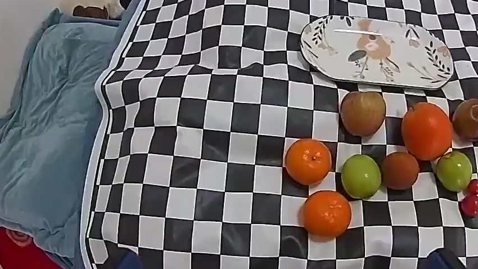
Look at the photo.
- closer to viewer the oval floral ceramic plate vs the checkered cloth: the checkered cloth
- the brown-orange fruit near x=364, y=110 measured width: 6.5 cm
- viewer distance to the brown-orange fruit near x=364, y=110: 46.2 cm
